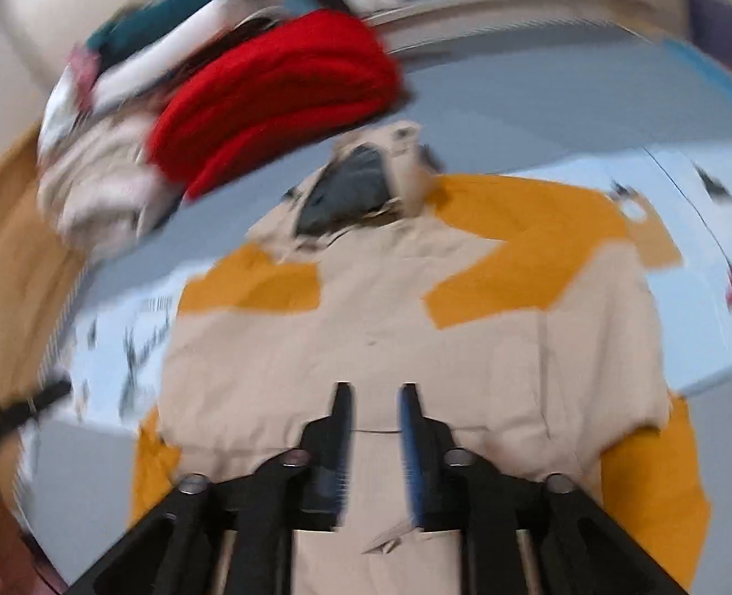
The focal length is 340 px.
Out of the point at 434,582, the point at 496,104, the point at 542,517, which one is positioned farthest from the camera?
the point at 496,104

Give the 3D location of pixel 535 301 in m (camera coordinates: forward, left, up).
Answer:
(0.272, -0.149, -0.003)

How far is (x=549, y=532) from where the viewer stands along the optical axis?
2.12 inches

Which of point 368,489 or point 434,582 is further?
point 368,489

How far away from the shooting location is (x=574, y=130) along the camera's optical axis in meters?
0.39

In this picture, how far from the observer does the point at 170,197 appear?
74.7 centimetres

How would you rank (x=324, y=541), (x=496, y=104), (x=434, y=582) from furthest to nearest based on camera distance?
(x=496, y=104) > (x=324, y=541) > (x=434, y=582)

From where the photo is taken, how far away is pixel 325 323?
1.152ft

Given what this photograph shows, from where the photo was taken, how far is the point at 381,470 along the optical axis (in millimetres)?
247

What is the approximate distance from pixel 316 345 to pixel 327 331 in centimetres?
1.8

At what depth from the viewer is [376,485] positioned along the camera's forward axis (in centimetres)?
24.1

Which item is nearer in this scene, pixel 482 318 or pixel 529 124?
pixel 482 318

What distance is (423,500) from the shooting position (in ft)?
0.22

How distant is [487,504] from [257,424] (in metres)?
0.30

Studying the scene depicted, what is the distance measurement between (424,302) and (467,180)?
179 mm

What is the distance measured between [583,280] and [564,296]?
0.03 metres

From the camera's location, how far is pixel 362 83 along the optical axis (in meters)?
0.52

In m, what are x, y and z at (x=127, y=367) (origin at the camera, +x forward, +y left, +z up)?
(0.493, 0.433, -0.124)

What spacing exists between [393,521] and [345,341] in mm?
175

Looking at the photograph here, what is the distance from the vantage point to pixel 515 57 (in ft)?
1.96

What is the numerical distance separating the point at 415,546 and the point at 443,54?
1018mm

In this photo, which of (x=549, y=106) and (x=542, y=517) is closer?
(x=542, y=517)

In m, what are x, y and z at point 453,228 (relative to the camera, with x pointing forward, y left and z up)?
(0.359, -0.096, 0.077)
